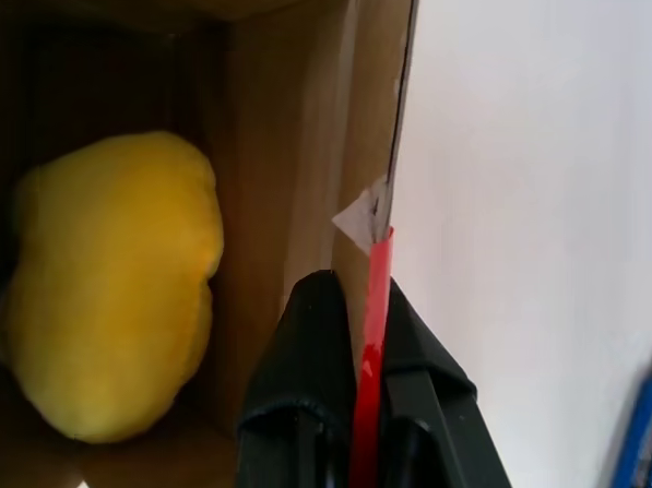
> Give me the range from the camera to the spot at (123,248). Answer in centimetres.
Depth: 10.9 cm.
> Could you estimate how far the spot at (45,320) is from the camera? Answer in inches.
Its depth is about 4.3 in.
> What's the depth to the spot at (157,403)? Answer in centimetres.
Close to 11.7 cm.
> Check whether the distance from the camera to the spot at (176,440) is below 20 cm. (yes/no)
Yes
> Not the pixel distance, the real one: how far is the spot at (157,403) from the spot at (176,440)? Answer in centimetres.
It's about 1.6 cm.
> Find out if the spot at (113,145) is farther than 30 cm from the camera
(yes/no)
No
